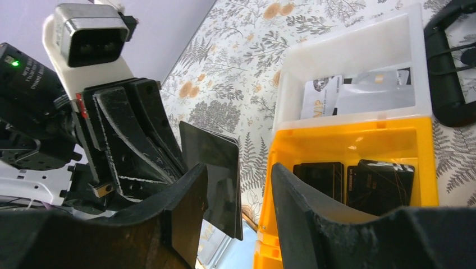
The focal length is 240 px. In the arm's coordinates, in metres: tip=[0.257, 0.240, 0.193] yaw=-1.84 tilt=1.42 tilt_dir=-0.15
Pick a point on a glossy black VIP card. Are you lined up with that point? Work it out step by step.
Glossy black VIP card: pixel (209, 148)
Spot straight below the gripper: (238, 167)
Gap right in the picture: about -0.021 m
Gap up in the picture: about 0.016 m
Picture right, in the arm's axes = (cos(yaw), sin(yaw)) = (cos(-1.84), sin(-1.84)) = (-0.266, -0.964)
Picture up, in the arm's axes = (-sin(yaw), cos(yaw)) = (0.964, -0.266)
Move = gap right * picture right + gap up * picture up = -0.021 * (-0.266, -0.964) + 0.016 * (0.964, -0.266) = (0.021, 0.016) m
New position = tip + move = (0.257, 0.240) + (0.021, 0.016) = (0.278, 0.256) m
Distance to move = sqrt(0.021^2 + 0.016^2) = 0.026 m
Lined up (within 0.02 m)? 0.026 >= 0.02, so no
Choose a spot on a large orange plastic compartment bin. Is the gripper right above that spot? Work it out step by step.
Large orange plastic compartment bin: pixel (396, 141)
Spot straight below the gripper: (238, 167)
Gap right in the picture: about 0.077 m
Gap up in the picture: about 0.046 m
Picture right, in the arm's axes = (cos(yaw), sin(yaw)) = (cos(-1.84), sin(-1.84)) = (-0.266, -0.964)
Picture up, in the arm's axes = (-sin(yaw), cos(yaw)) = (0.964, -0.266)
Move = gap right * picture right + gap up * picture up = 0.077 * (-0.266, -0.964) + 0.046 * (0.964, -0.266) = (0.024, -0.086) m
New position = tip + move = (0.257, 0.240) + (0.024, -0.086) = (0.281, 0.154) m
Distance to move = sqrt(0.024^2 + (-0.086)^2) = 0.089 m
Lined up (within 0.02 m)? 0.089 >= 0.02, so no
